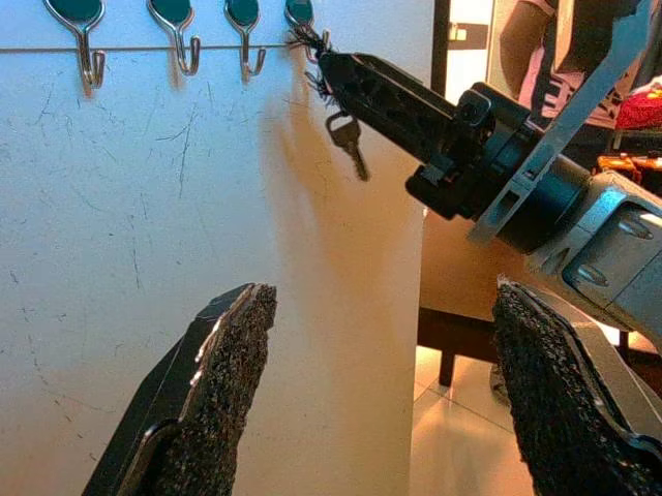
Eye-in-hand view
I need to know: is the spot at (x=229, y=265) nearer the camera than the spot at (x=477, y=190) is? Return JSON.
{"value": false}

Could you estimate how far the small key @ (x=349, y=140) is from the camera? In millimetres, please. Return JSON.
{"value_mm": 297}

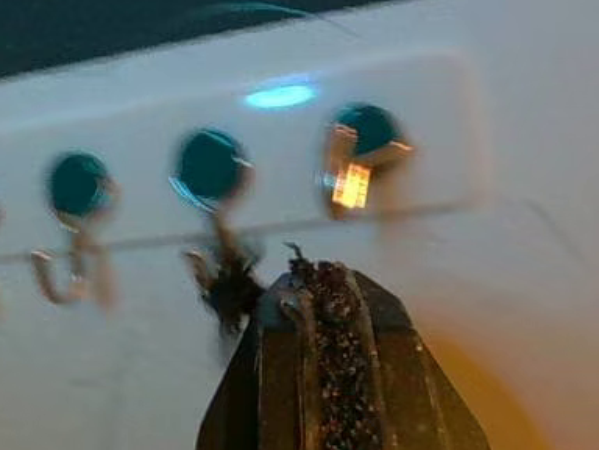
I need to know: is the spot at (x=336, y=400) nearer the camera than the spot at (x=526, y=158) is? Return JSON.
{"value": true}

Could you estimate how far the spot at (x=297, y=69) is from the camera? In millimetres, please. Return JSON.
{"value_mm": 142}

